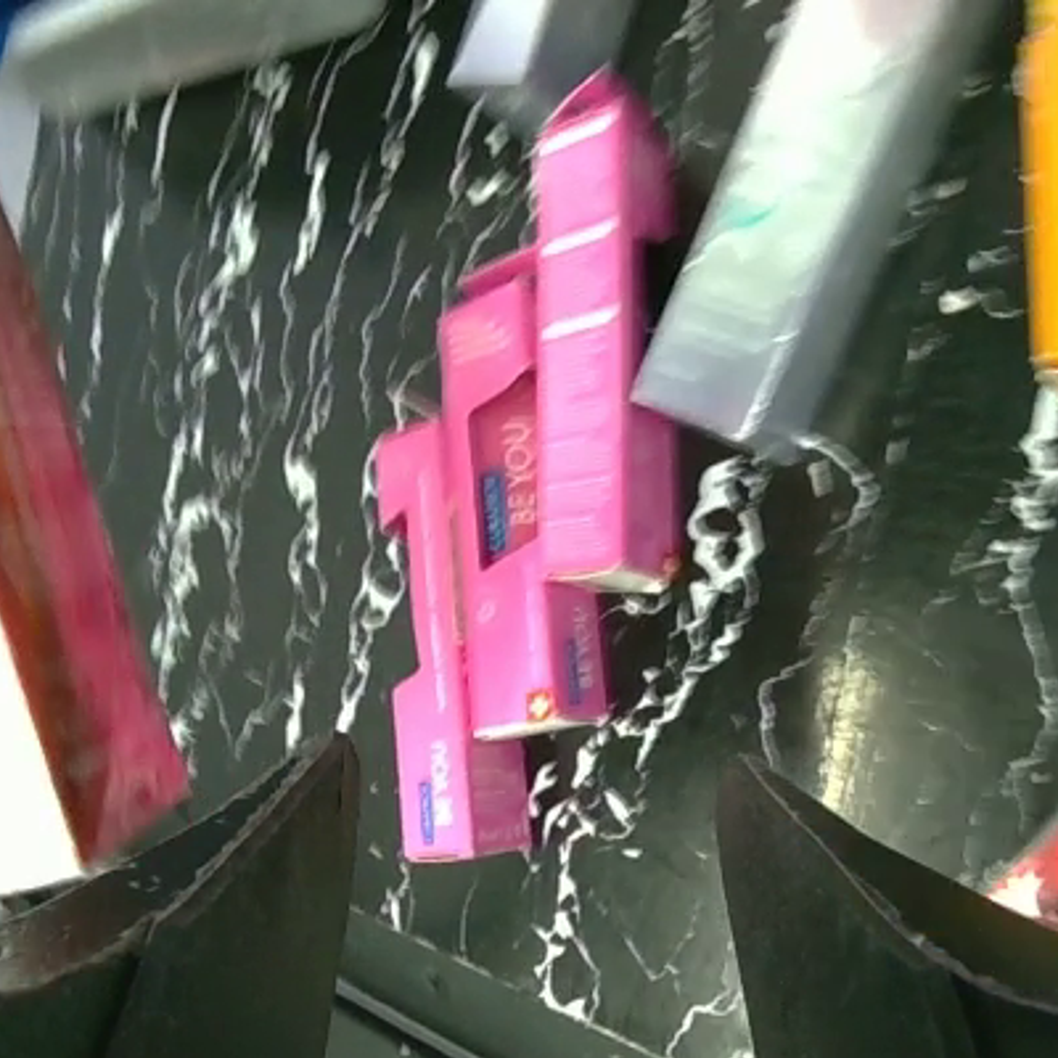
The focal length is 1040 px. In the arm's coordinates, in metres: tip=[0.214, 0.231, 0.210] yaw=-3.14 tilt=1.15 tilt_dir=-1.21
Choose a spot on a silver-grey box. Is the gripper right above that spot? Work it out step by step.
Silver-grey box: at (858, 91)
Spot straight below the gripper: (946, 788)
Gap right in the picture ≈ 0.002 m
Gap up in the picture ≈ 0.197 m
Picture right, in the arm's axes = (cos(yaw), sin(yaw)) = (cos(-3.14), sin(-3.14)) = (-1.000, -0.002)
Picture up, in the arm's axes = (-sin(yaw), cos(yaw)) = (0.002, -1.000)
Move = gap right · picture right + gap up · picture up = 0.002 · (-1.000, -0.002) + 0.197 · (0.002, -1.000) = (-0.002, -0.197) m
Target = tip + move = (0.214, 0.231) + (-0.002, -0.197) = (0.212, 0.034) m
Length of the move = √((-0.002)² + (-0.197)²) = 0.197 m
Lined up (within 0.02 m)? 0.197 ≥ 0.02, so no
